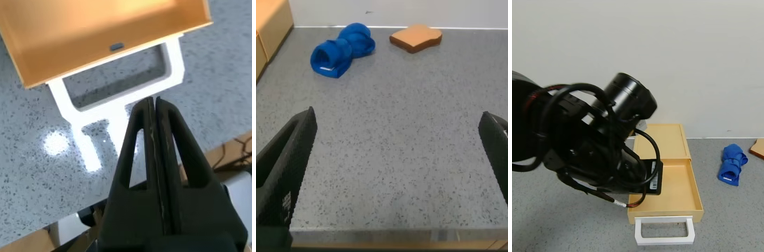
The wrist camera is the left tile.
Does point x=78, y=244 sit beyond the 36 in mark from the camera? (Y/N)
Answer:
N.
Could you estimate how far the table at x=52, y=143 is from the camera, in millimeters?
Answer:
The table at x=52, y=143 sits about 302 mm away.
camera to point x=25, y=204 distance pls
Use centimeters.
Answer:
Estimated at 31.1 cm.
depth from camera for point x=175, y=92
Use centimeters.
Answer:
It's about 33.4 cm away.
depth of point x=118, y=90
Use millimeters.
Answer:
I'd estimate 311 mm.
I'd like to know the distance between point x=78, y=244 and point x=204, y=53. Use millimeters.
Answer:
Roughly 339 mm in a straight line.
